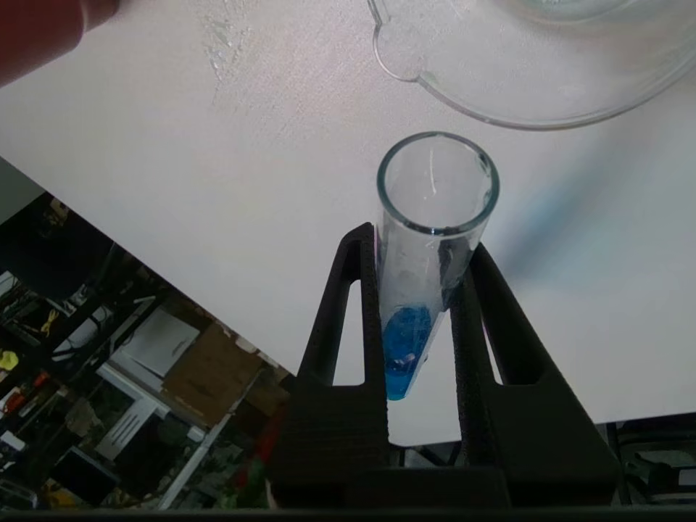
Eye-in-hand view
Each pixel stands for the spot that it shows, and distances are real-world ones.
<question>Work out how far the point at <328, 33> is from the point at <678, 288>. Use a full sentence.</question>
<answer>A straight line from the point at <328, 33> to the point at <678, 288> would be 17.9 centimeters long.</answer>
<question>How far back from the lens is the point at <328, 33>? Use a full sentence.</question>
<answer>Looking through the camera, the point at <328, 33> is about 18.9 centimeters away.</answer>
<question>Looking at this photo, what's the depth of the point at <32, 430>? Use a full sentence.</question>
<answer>In camera coordinates, the point at <32, 430> has a depth of 219.9 centimeters.</answer>
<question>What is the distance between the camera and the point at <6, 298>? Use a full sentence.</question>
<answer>Relative to the camera, the point at <6, 298> sits at a depth of 220.2 centimeters.</answer>
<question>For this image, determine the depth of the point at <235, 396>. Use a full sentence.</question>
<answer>Relative to the camera, the point at <235, 396> sits at a depth of 231.1 centimeters.</answer>
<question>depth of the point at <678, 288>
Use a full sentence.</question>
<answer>As far as I can tell, the point at <678, 288> is 18.7 centimeters from the camera.</answer>
